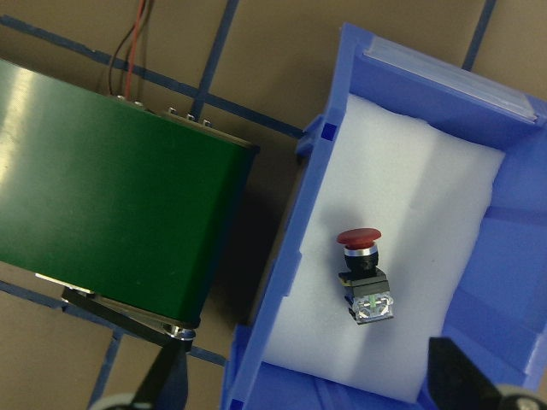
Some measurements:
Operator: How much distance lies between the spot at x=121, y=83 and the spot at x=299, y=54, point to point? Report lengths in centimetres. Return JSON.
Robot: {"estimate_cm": 17.3}
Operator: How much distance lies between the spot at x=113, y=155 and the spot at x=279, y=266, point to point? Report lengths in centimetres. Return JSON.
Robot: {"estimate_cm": 16.2}
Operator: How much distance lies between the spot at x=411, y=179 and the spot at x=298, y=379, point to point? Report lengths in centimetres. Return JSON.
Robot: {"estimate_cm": 21.3}
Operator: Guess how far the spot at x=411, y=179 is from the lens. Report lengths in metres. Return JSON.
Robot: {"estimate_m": 0.372}
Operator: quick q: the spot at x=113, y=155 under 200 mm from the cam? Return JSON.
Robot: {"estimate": false}
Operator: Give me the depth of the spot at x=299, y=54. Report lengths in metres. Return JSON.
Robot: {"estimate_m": 0.387}
